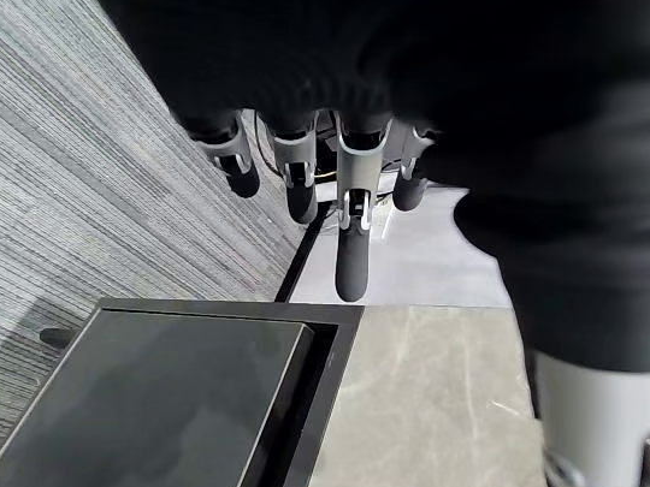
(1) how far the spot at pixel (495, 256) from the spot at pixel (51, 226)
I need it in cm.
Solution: 75.3 cm
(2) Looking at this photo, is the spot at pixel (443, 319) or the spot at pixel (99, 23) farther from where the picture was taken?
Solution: the spot at pixel (99, 23)
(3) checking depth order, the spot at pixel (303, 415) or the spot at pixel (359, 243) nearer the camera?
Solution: the spot at pixel (359, 243)
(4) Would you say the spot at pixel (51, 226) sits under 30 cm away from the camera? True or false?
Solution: false
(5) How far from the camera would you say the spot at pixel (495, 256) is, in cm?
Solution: 6.1 cm
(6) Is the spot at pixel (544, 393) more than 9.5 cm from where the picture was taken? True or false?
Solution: false
